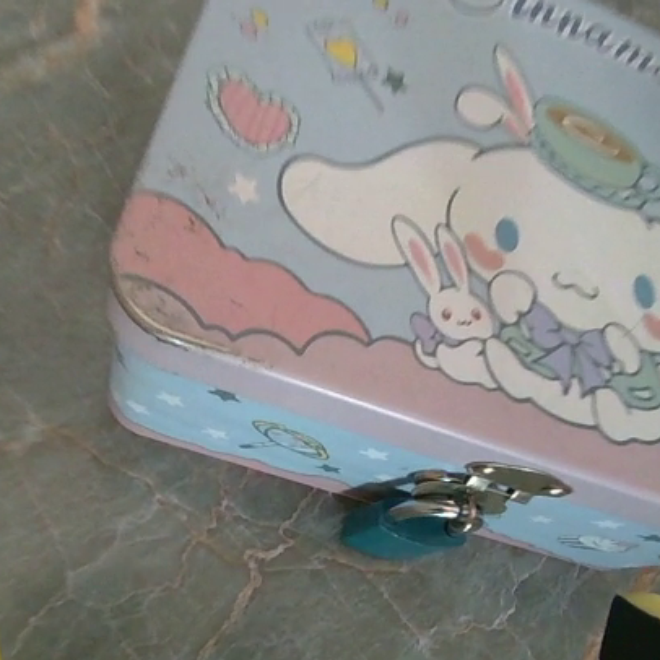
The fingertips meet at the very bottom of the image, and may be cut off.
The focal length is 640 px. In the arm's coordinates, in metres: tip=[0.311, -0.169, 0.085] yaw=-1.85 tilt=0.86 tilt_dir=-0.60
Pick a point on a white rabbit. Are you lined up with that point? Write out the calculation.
White rabbit: pixel (462, 321)
Going straight down, the gripper lands at: (200, 626)
Gap right in the picture ≈ 0.033 m
Gap up in the picture ≈ 0.054 m
Picture right, in the arm's axes = (cos(yaw), sin(yaw)) = (cos(-1.85), sin(-1.85)) = (-0.276, -0.961)
Picture up, in the arm's axes = (-sin(yaw), cos(yaw)) = (0.961, -0.276)
Move = gap right · picture right + gap up · picture up = 0.033 · (-0.276, -0.961) + 0.054 · (0.961, -0.276) = (0.043, -0.047) m
Goal = tip + move = (0.311, -0.169) + (0.043, -0.047) = (0.354, -0.216) m
Length of the move = √(0.043² + (-0.047)²) = 0.064 m
Lined up (within 0.02 m)? 0.064 ≥ 0.02, so no
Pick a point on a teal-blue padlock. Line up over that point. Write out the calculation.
Teal-blue padlock: pixel (433, 519)
Going straight down, the gripper lands at: (200, 626)
Gap right in the picture ≈ 0.051 m
Gap up in the picture ≈ 0.024 m
Picture right, in the arm's axes = (cos(yaw), sin(yaw)) = (cos(-1.85), sin(-1.85)) = (-0.276, -0.961)
Picture up, in the arm's axes = (-sin(yaw), cos(yaw)) = (0.961, -0.276)
Move = gap right · picture right + gap up · picture up = 0.051 · (-0.276, -0.961) + 0.024 · (0.961, -0.276) = (0.009, -0.056) m
Goal = tip + move = (0.311, -0.169) + (0.009, -0.056) = (0.320, -0.225) m
Length of the move = √(0.009² + (-0.056)²) = 0.057 m
Lined up to begin with (within 0.02 m)? 0.057 ≥ 0.02, so no
